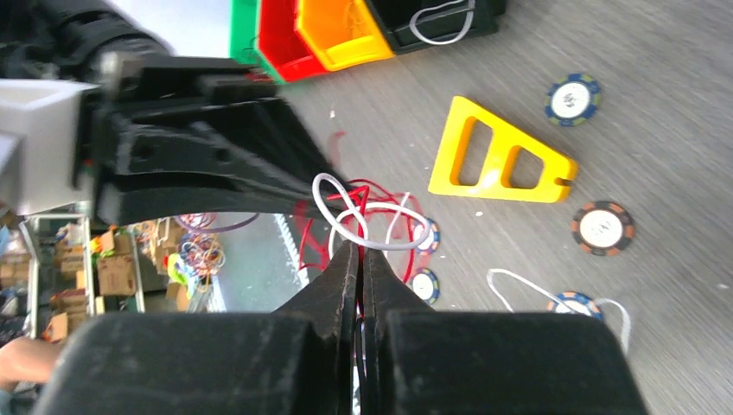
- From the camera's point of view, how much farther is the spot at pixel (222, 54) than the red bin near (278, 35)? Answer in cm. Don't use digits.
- Twenty-six centimetres.
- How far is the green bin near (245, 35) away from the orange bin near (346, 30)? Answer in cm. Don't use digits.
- Twenty-five centimetres.
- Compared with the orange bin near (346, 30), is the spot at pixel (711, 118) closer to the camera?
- Yes.
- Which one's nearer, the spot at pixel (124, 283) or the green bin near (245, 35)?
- The green bin near (245, 35).
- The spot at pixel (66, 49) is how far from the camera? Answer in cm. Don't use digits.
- Eighteen centimetres.
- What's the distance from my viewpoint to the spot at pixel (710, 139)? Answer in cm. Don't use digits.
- Twenty-three centimetres.
